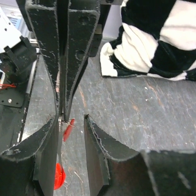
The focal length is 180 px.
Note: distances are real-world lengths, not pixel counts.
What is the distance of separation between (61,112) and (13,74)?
0.317m

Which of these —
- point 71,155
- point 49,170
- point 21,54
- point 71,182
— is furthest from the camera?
point 71,155

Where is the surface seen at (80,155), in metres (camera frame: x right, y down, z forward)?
(-0.048, 0.155, 0.469)

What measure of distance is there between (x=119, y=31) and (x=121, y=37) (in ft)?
0.069

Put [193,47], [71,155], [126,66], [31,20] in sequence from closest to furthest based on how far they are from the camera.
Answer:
[31,20], [71,155], [193,47], [126,66]

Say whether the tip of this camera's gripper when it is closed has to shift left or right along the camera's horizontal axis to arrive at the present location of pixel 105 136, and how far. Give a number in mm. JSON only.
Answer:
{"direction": "right", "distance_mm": 27}

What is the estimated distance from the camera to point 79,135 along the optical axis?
49.3 cm

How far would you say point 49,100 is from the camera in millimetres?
514

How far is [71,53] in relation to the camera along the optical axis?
0.146 meters

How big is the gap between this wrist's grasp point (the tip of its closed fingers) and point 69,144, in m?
0.348

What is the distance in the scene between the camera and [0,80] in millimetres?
488

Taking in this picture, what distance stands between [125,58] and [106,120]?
0.218 metres

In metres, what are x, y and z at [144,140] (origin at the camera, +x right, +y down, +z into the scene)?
(0.137, 0.127, 0.552)

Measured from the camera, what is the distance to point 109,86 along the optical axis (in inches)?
23.63

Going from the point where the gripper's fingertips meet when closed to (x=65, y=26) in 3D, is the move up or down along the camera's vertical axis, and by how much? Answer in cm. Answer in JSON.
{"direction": "up", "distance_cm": 7.1}

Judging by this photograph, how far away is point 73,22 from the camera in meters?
0.124

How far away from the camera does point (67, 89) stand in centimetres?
16.8

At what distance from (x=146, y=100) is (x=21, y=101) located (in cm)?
40.4

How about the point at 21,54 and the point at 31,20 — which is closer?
the point at 31,20

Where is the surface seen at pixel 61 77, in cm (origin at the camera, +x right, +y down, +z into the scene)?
(-3.4, -1.9, 16.2)

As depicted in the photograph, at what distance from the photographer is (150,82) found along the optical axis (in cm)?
66.2

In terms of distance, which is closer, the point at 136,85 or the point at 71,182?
the point at 71,182

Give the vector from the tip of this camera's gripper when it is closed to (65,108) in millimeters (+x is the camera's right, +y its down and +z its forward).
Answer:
(-11, -7, 32)

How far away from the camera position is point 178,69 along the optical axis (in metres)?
0.625

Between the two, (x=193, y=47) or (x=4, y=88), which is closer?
(x=4, y=88)

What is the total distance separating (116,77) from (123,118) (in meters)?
0.148

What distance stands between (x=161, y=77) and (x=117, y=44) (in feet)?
0.627
